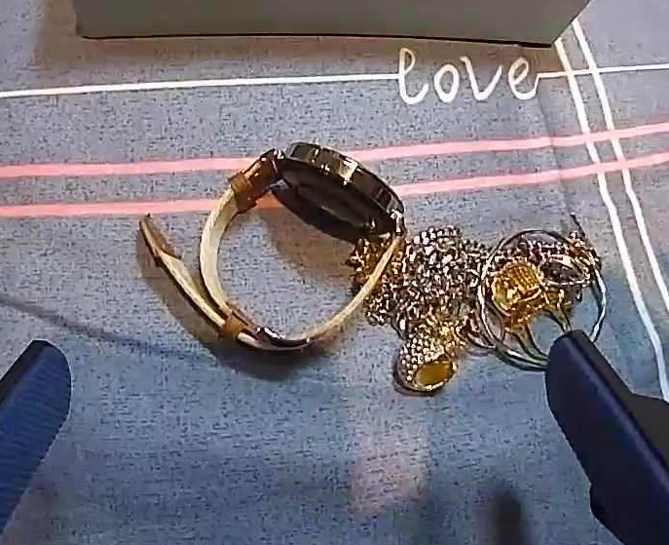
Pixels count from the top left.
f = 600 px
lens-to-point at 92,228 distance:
7.2 inches
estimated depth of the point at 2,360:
6.6 inches
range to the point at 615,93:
9.4 inches
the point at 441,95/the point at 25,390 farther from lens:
the point at 441,95
